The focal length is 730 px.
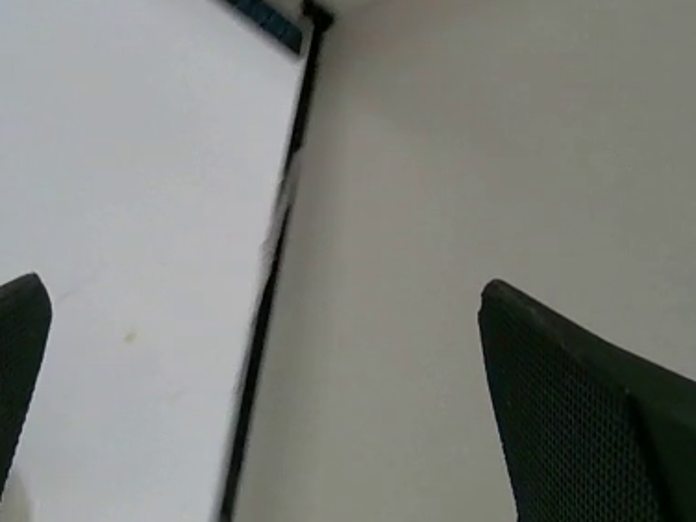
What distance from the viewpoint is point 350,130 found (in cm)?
57.6

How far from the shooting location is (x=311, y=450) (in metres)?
0.509

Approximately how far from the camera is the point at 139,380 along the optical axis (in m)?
0.439

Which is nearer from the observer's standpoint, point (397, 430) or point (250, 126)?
point (397, 430)

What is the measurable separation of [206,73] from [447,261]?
20.9 centimetres

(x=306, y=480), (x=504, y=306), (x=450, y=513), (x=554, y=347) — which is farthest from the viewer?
(x=306, y=480)

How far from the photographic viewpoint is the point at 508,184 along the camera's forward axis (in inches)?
18.25

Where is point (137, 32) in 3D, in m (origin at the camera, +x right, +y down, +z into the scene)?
(-0.136, -0.148, 0.452)

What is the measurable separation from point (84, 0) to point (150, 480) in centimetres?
29.6

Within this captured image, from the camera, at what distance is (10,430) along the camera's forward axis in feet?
0.419

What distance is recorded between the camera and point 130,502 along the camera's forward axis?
16.88 inches

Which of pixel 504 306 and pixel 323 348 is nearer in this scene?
pixel 504 306

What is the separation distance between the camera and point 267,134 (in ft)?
1.749

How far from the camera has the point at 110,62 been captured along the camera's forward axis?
0.435 metres

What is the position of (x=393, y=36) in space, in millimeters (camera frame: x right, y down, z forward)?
(36, -180, 573)

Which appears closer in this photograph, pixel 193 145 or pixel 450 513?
pixel 450 513

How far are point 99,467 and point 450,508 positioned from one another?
203 mm

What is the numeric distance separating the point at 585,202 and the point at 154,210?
261mm

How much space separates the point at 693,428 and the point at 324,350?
45.5 centimetres

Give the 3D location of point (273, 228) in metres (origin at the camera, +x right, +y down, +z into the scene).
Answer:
(-0.056, -0.024, 0.534)

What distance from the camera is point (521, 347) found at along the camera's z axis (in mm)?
127

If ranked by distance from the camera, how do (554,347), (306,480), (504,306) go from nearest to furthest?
(554,347), (504,306), (306,480)

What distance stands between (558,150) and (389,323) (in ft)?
0.509
